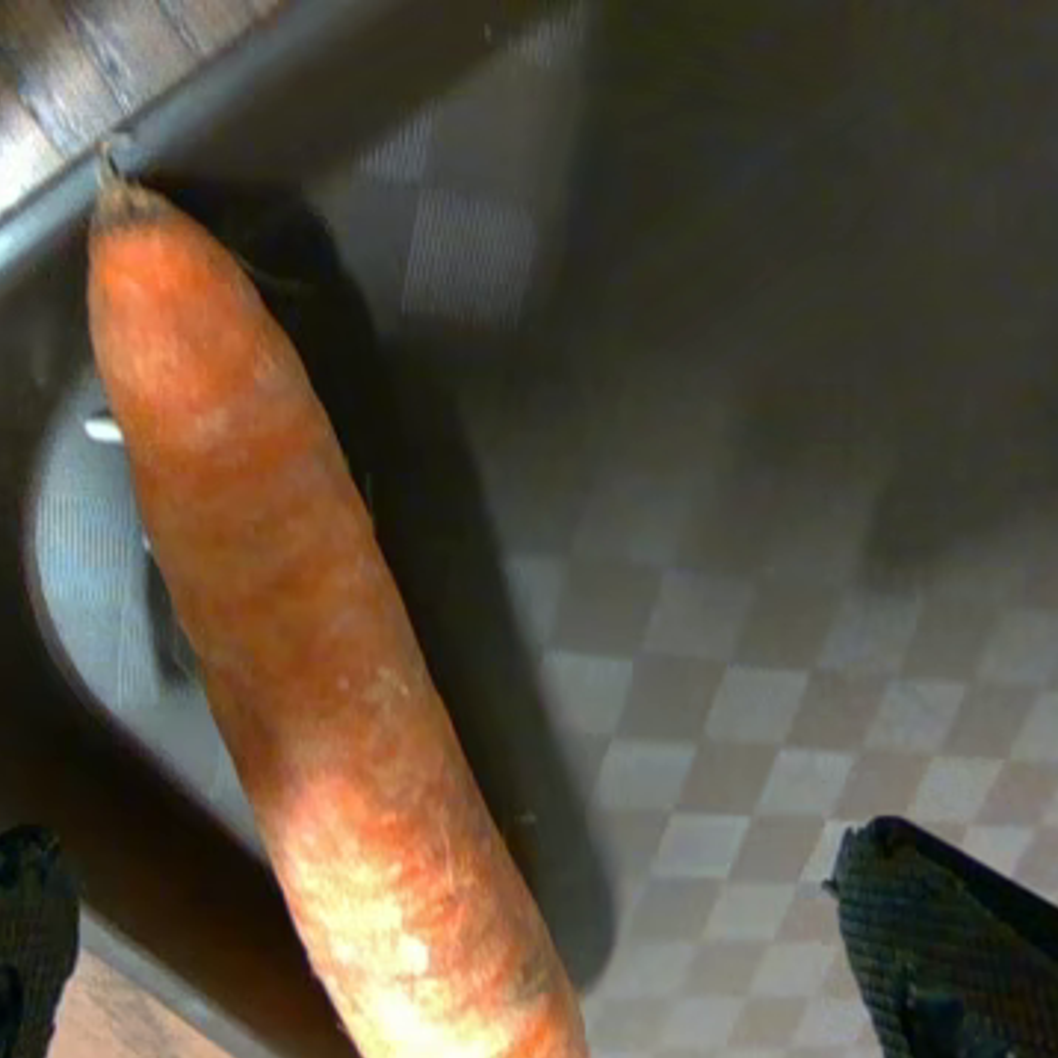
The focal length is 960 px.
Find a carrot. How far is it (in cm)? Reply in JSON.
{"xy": [406, 896], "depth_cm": 9.3}
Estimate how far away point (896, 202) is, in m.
0.103
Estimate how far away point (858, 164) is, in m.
0.100
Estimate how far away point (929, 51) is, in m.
0.097
